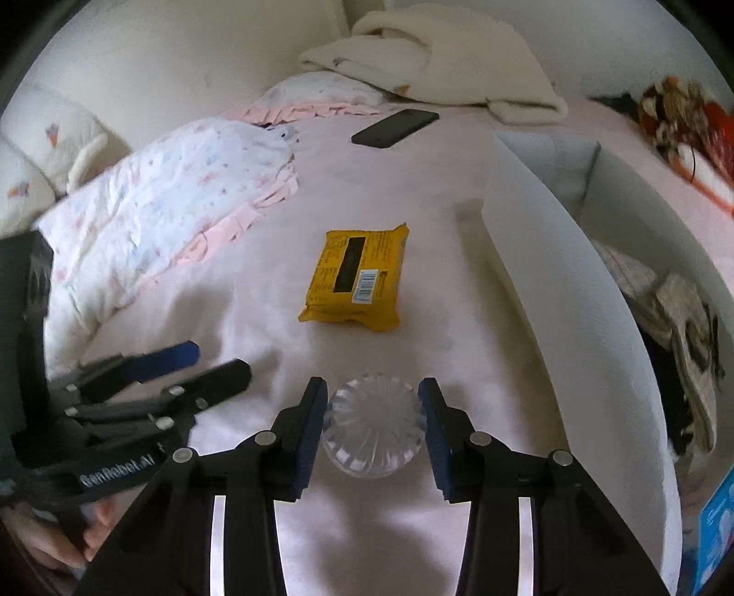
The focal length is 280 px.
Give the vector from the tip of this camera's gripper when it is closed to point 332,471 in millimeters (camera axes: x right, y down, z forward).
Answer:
(-26, 61, 23)

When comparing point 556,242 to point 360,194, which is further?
point 360,194

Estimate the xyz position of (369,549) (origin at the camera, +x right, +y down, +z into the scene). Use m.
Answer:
(-0.002, 0.137, 0.120)

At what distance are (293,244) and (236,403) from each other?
6.51 inches

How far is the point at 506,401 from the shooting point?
0.504 feet

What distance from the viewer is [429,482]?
13.9 centimetres

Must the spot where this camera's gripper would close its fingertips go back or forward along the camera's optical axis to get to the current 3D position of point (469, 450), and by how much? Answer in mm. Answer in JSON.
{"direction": "back", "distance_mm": 58}

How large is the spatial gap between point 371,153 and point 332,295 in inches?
10.75

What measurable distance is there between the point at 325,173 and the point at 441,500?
39.0cm

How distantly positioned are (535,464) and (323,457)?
0.432ft

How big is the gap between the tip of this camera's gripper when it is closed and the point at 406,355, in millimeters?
60

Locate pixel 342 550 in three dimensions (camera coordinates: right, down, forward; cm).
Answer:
(-1.8, 14.0, 12.1)

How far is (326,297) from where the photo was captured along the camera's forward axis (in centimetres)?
20.5

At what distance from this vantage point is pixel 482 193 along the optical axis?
0.265 meters

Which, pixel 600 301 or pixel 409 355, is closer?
pixel 600 301

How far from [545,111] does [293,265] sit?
52.6 centimetres

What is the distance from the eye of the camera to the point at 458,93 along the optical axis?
42.1cm

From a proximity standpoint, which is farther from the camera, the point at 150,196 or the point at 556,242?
the point at 150,196

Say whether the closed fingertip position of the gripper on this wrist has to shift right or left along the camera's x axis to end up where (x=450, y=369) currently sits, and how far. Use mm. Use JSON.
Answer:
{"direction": "right", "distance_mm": 48}

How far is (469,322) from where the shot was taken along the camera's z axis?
188 mm

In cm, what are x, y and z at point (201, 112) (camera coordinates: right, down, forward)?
(-42.8, -49.9, 46.7)

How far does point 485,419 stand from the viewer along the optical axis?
151 mm

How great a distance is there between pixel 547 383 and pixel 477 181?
233 millimetres

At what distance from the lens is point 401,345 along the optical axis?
0.622ft

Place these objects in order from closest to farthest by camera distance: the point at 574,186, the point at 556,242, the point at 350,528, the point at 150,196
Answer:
1. the point at 556,242
2. the point at 350,528
3. the point at 574,186
4. the point at 150,196

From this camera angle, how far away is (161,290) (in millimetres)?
285

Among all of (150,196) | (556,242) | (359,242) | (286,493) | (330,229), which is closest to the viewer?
(286,493)
